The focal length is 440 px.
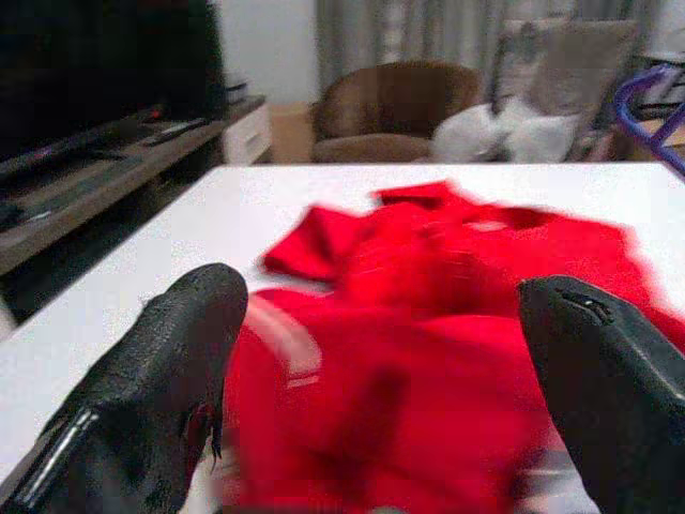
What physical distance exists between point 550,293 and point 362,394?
0.360 feet

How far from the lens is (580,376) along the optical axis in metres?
0.076

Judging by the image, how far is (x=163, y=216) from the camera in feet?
1.853

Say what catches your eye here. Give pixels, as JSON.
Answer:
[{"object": "red cloth", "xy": [408, 352]}]

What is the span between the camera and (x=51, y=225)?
30.27 inches

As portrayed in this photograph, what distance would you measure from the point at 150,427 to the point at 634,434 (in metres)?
0.070

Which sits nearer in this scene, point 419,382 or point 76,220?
point 419,382

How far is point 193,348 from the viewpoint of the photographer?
0.071 metres

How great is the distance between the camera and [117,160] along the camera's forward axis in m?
1.060

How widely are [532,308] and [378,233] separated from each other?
210 mm

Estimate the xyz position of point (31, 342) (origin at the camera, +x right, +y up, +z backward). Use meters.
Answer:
(-0.257, -0.064, -0.350)

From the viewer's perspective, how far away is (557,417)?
0.085m

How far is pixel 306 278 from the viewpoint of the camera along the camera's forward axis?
38.7 cm

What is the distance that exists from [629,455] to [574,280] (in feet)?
0.107

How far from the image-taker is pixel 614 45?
1.140 meters

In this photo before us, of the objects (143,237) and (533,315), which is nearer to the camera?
(533,315)

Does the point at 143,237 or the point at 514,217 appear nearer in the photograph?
the point at 514,217

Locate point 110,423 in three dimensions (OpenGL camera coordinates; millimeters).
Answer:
(-30, -21, -55)
